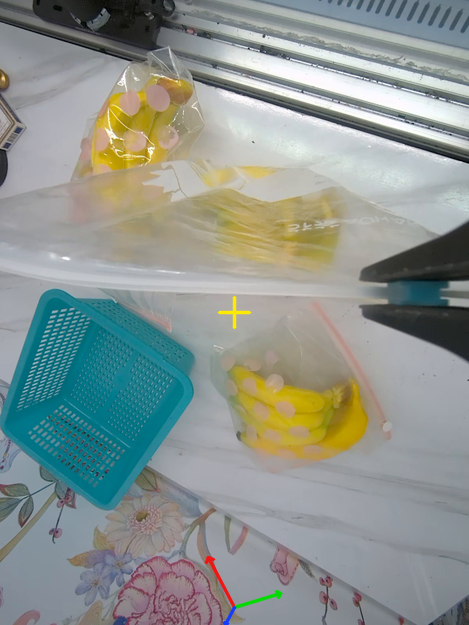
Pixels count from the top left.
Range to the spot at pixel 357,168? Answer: Approximately 33.1 centimeters.
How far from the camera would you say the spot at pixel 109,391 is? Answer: Somewhere near 55.0 centimeters.
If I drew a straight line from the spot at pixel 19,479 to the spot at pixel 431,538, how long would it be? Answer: roughly 68.8 centimeters
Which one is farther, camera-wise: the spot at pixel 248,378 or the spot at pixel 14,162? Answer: The farther one is the spot at pixel 14,162.
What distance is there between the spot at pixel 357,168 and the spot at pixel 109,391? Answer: roughly 56.9 centimeters
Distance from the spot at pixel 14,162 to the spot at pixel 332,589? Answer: 97.4 centimeters
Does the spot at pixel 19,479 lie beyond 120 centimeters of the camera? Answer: No.
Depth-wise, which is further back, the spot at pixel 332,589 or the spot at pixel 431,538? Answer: The spot at pixel 332,589.
